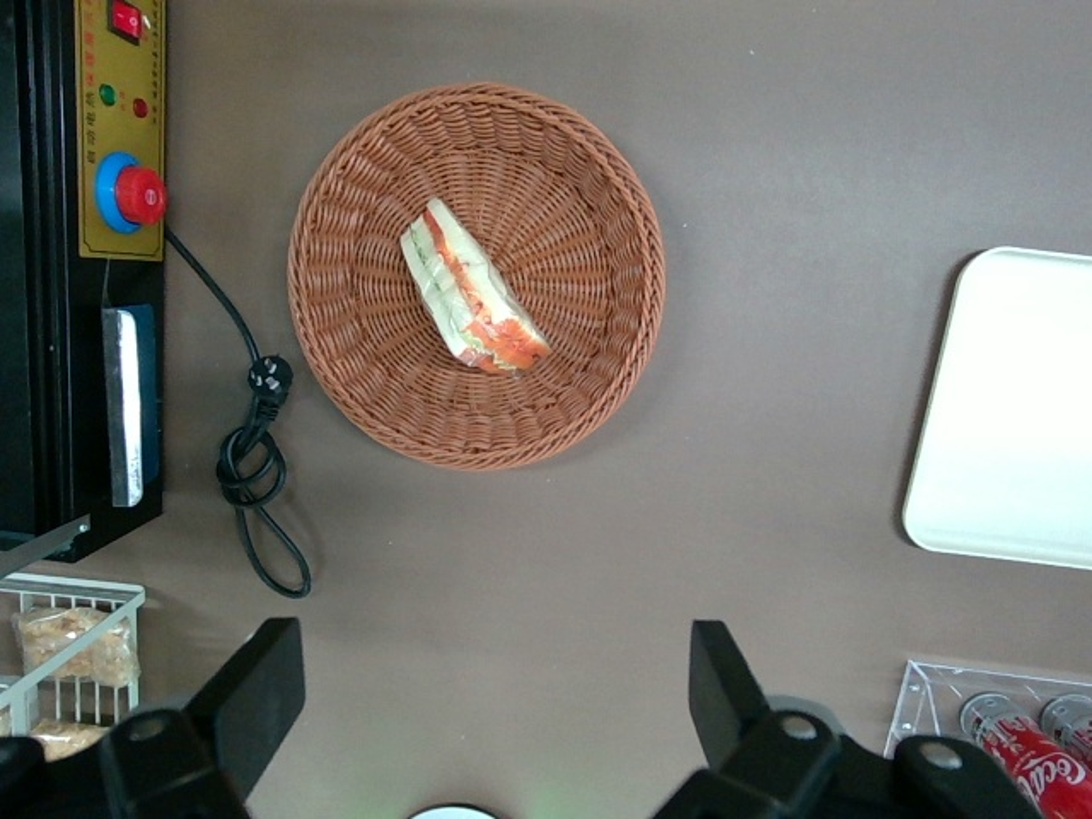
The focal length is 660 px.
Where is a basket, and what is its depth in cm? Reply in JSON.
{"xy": [529, 174], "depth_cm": 52.8}
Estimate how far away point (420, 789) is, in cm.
66.3
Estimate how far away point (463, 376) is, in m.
0.566
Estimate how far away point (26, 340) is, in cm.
43.6
